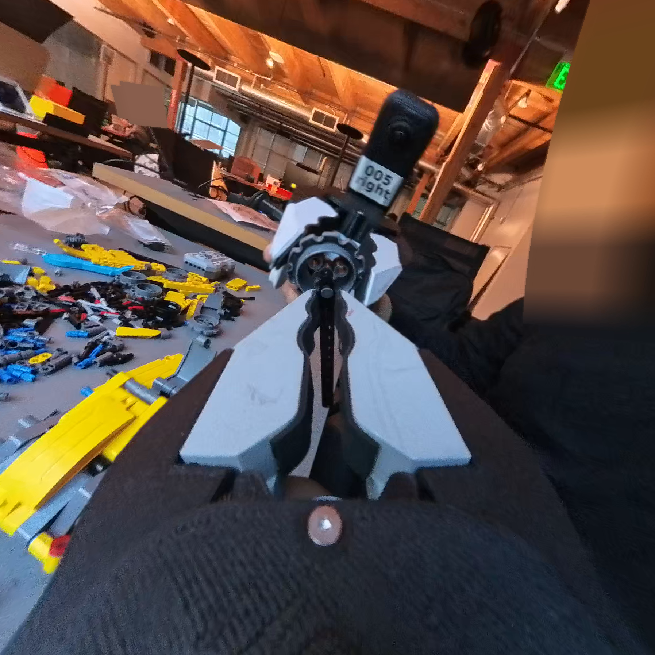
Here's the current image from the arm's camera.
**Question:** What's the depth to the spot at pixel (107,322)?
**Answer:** 0.313 m.

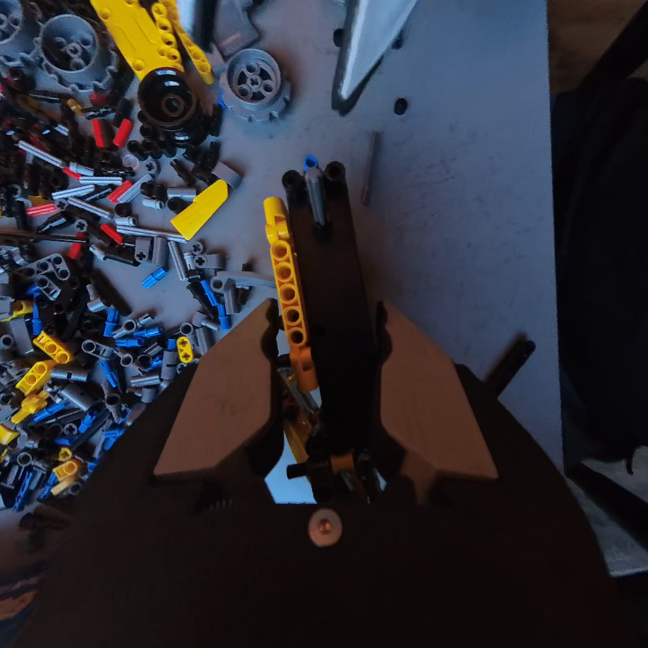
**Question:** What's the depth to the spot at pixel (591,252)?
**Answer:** 0.228 m.

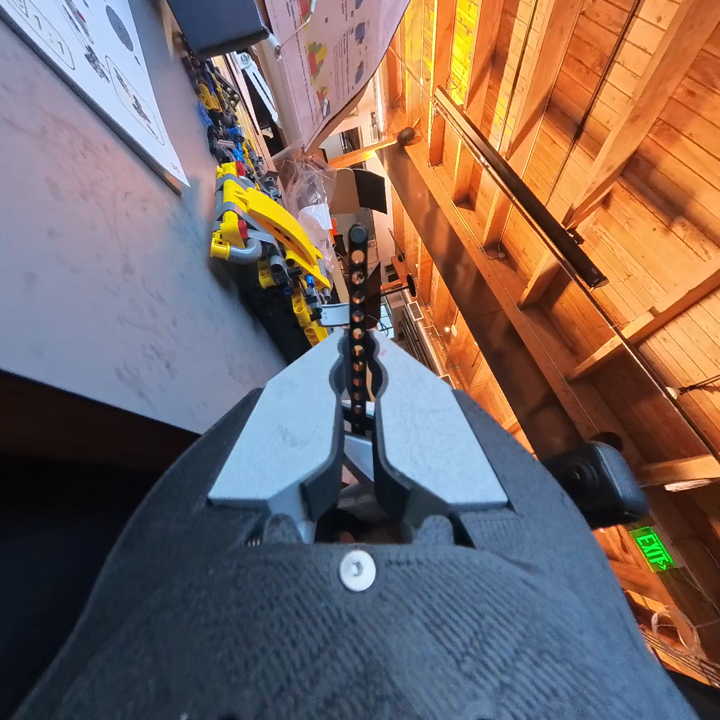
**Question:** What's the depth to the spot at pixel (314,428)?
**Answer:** 0.081 m.

